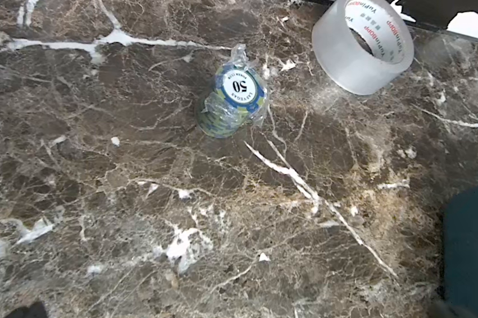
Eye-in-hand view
Query: Is the translucent grey tape roll thinner than 4 cm in width?
Result: No
Query: Centring the translucent grey tape roll horizontally in the frame: does it need to travel right or left?
Result: left
